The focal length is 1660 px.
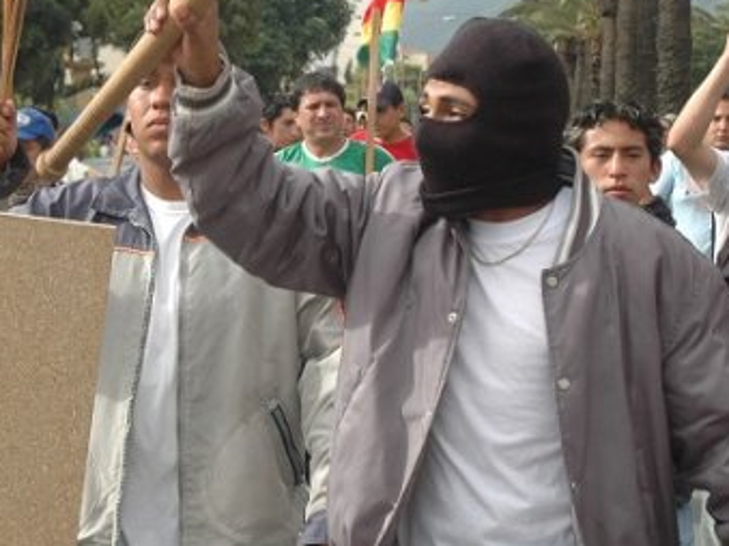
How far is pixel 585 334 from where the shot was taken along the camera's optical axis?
283cm

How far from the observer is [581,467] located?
9.21 ft

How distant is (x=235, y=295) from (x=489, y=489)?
85 cm

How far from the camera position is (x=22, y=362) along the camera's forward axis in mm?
2042

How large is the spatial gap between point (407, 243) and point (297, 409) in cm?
71

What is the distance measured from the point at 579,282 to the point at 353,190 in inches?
18.7

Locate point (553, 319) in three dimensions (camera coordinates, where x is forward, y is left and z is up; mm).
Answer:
(2845, -317, -78)

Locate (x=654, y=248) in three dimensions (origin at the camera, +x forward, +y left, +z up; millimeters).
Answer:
(2925, -499, 43)

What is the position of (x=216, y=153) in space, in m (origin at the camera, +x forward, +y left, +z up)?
(2.76, 0.25, 0.20)

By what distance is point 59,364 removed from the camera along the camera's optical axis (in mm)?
2044

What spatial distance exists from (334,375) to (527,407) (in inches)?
28.5

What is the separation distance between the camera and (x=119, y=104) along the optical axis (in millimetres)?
2584

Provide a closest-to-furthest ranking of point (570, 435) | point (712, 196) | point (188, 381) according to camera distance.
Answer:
point (570, 435)
point (188, 381)
point (712, 196)

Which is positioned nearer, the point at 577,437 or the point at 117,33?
the point at 577,437

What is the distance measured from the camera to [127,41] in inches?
1622

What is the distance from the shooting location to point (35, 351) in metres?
2.04

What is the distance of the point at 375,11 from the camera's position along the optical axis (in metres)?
11.1

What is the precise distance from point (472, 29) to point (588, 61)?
2070 inches

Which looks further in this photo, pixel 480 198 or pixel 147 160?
pixel 147 160

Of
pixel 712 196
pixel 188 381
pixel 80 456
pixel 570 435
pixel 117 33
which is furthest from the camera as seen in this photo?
pixel 117 33

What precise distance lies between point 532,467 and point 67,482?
1064 mm

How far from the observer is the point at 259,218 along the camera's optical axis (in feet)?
9.41

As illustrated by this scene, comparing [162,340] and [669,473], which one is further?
[162,340]
